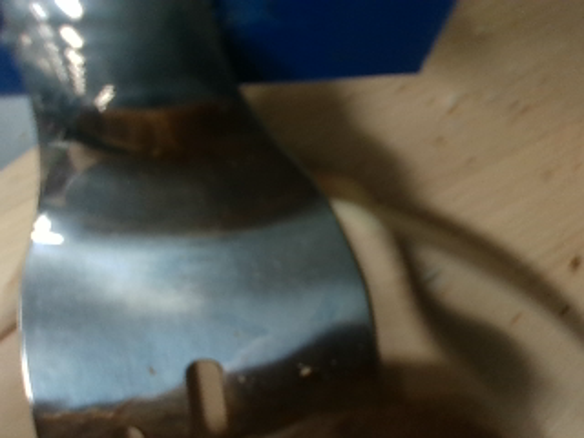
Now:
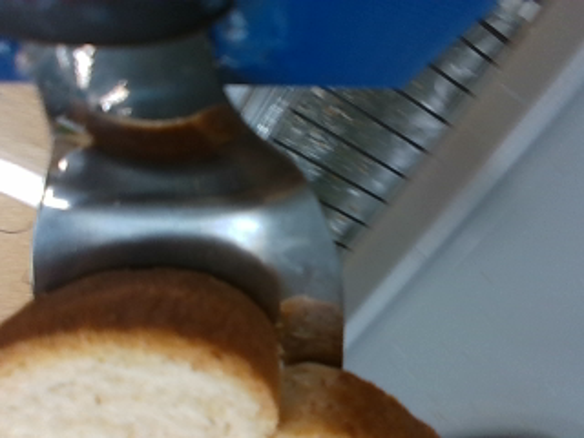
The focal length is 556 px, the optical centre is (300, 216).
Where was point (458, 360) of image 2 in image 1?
out of view
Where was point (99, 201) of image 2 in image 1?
moved
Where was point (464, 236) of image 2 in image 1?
out of view
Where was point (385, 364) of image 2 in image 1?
out of view
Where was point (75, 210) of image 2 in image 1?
moved
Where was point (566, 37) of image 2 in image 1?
out of view
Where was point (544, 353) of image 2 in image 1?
out of view
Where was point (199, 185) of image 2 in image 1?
moved
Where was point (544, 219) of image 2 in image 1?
out of view
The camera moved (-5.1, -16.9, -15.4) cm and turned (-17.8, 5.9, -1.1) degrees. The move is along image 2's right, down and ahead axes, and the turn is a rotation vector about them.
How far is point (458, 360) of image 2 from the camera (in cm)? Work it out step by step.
Match in image 1: out of view, so can't triangulate
Estimated depth ≈ 21.5 cm
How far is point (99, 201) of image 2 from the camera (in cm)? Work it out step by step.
Match in image 1: it moved, so can't triangulate
Estimated depth ≈ 7.3 cm
